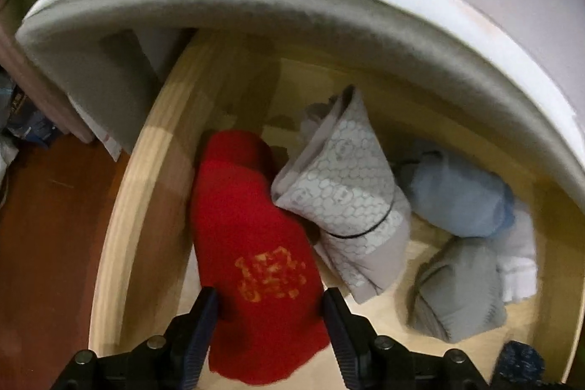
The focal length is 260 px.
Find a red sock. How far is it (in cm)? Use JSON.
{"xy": [253, 250], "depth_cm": 11.8}
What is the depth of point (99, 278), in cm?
8.7
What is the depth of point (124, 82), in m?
0.09
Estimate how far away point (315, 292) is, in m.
0.12
